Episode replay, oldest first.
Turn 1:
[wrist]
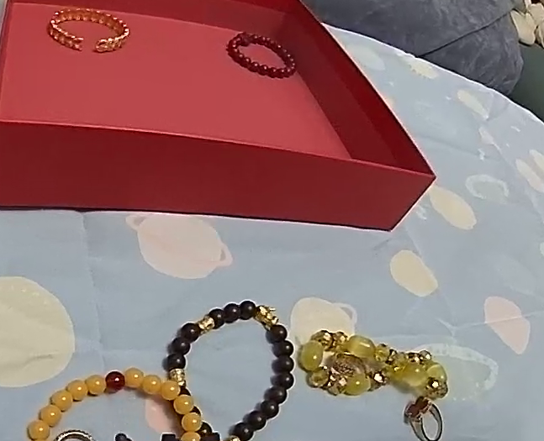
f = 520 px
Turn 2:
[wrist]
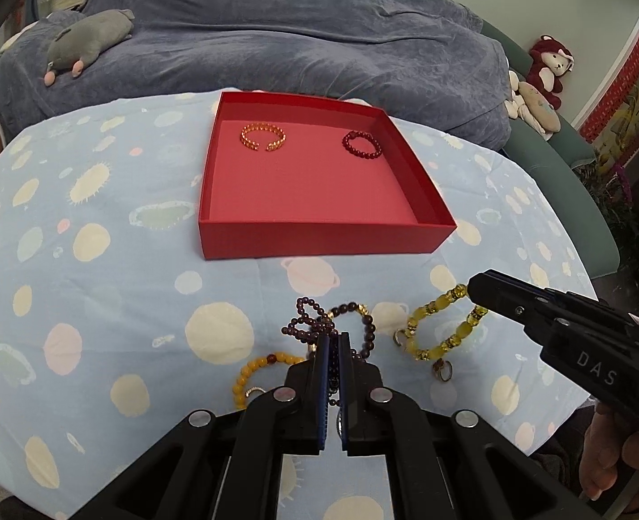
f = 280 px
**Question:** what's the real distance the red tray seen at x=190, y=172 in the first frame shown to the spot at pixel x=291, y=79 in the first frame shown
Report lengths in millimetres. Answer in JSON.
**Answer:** {"value_mm": 209}

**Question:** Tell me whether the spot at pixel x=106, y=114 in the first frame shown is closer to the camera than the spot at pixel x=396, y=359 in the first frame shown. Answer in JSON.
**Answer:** {"value": false}

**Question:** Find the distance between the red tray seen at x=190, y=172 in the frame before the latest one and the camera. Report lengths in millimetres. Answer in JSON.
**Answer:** {"value_mm": 238}

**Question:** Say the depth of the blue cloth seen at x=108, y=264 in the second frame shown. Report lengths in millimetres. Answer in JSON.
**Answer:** {"value_mm": 196}

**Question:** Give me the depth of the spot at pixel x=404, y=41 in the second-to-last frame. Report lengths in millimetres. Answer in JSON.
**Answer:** {"value_mm": 1088}

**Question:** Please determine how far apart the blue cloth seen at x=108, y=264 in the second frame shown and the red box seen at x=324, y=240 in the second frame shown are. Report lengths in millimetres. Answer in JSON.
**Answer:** {"value_mm": 200}

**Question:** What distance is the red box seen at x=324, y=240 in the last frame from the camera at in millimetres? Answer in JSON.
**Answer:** {"value_mm": 233}

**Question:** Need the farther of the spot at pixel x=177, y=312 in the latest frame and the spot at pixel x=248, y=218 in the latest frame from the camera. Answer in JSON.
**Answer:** {"value": "spot at pixel x=248, y=218 in the latest frame"}

